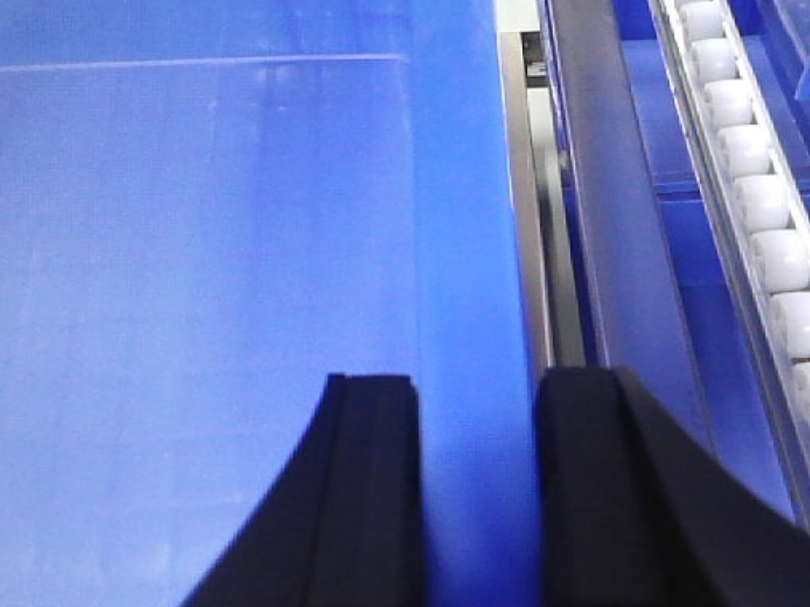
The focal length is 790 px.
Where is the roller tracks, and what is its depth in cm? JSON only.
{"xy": [767, 253], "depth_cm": 40.3}
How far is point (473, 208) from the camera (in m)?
0.147
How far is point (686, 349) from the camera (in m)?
0.312
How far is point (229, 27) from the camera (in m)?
0.313
